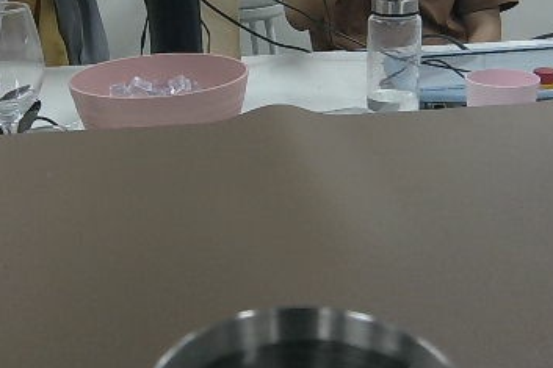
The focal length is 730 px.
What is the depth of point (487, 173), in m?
0.475
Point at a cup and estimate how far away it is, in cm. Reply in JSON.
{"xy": [489, 86], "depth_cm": 75.2}
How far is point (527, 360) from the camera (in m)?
0.291
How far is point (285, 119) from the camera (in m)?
0.594
